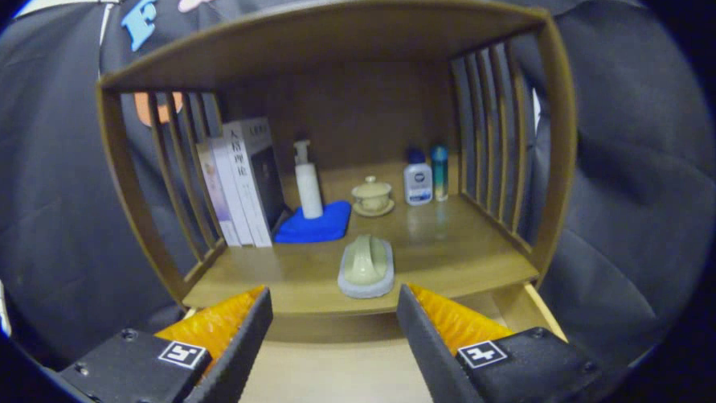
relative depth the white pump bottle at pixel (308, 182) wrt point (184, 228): 0.186 meters
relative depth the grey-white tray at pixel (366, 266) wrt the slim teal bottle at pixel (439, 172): -0.237 meters
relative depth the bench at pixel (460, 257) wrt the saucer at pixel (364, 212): -0.180 meters
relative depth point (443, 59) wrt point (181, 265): -0.542 meters
